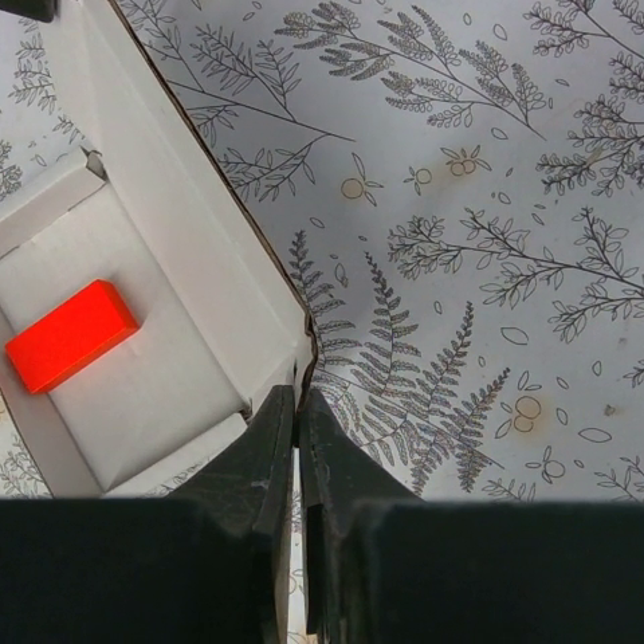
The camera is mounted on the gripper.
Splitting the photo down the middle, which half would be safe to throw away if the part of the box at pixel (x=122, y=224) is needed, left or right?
Right.
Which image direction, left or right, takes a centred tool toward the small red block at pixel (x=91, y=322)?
Left.
